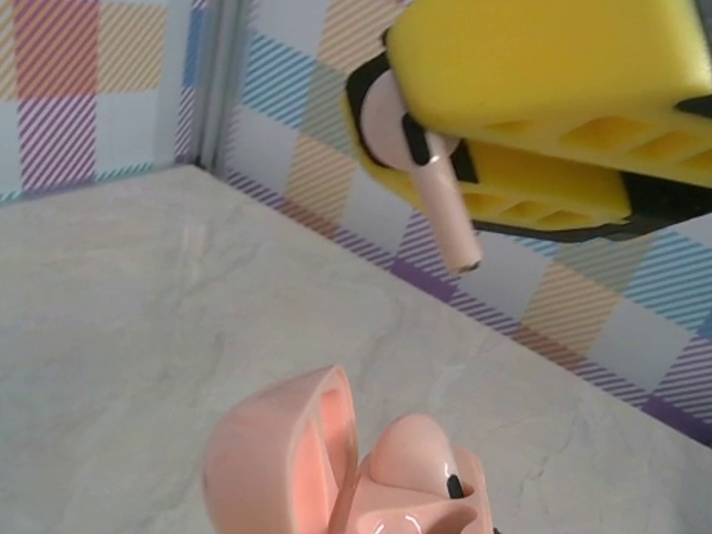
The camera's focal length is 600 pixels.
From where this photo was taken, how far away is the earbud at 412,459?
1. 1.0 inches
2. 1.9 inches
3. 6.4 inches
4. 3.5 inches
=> 4.
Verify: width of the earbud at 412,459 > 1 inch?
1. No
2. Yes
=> 1.
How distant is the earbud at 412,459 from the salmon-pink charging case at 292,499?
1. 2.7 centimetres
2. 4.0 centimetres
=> 1.
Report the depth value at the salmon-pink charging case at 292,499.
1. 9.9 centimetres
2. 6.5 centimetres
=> 2.
